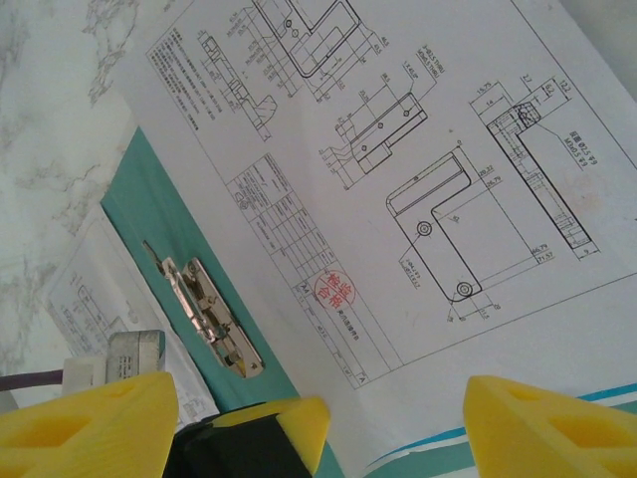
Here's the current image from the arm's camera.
Camera distance of the drawing sheet near (398, 149)? -> 196 mm
Camera distance of the folder near (124, 195)? -> 330 mm
Camera distance of pixel (58, 88)? -> 348 mm
Camera distance of pixel (609, 41)? -> 144 mm
Camera distance of pixel (22, 284)? -> 497 mm
